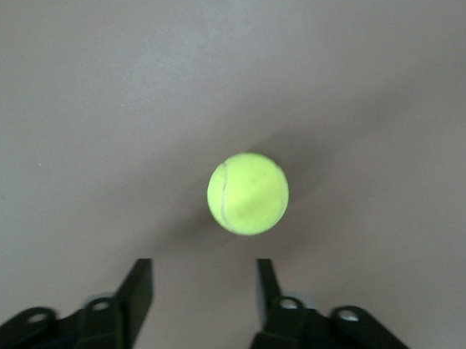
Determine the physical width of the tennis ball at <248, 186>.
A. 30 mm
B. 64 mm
B
